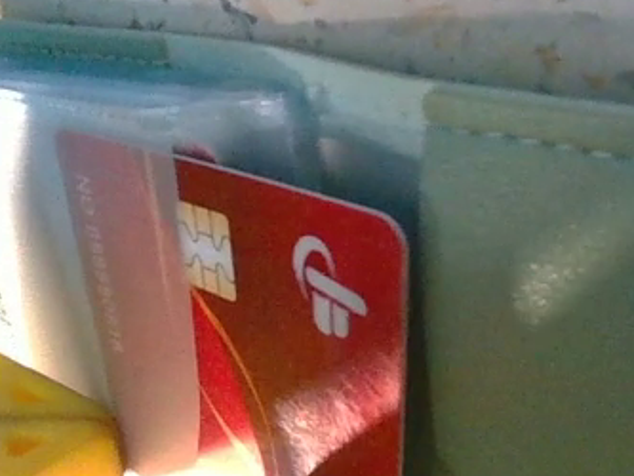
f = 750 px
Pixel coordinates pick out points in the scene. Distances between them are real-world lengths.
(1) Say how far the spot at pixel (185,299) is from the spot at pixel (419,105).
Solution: 3.9 centimeters
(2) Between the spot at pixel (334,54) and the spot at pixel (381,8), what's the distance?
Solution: 0.8 centimeters
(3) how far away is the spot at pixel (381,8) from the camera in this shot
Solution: 7.3 centimeters
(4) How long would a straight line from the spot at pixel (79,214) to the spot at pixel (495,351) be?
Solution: 5.8 centimeters
